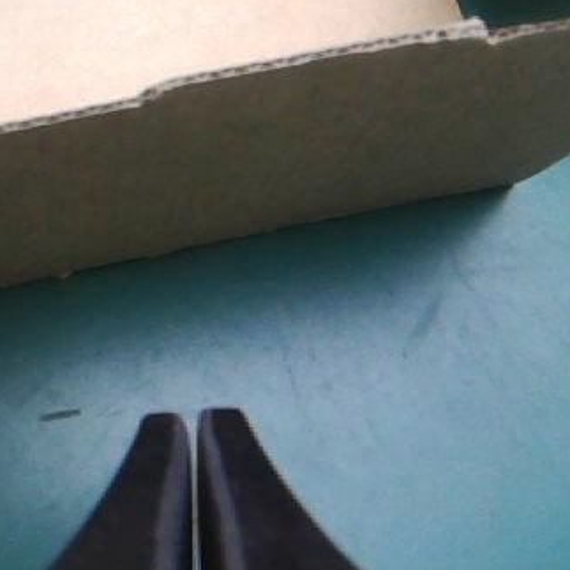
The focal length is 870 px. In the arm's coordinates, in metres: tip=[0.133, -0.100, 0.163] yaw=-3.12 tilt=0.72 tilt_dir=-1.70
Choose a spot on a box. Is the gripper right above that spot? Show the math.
Box: at (112, 66)
Spot straight below the gripper: (145, 514)
Error right in the image ≈ -0.007 m
Error up in the image ≈ 0.125 m
Image right, in the arm's axes = (cos(yaw), sin(yaw)) = (cos(-3.12), sin(-3.12)) = (-1.000, -0.022)
Image up, in the arm's axes = (-sin(yaw), cos(yaw)) = (0.022, -1.000)
Move = error right · image right + error up · image up = -0.007 · (-1.000, -0.022) + 0.125 · (0.022, -1.000) = (0.010, -0.125) m
Target = tip + move = (0.133, -0.100) + (0.010, -0.125) = (0.143, -0.225) m
Distance to move = √(0.010² + (-0.125)²) = 0.125 m
Lined up (within 0.02 m)? 0.125 ≥ 0.02, so no
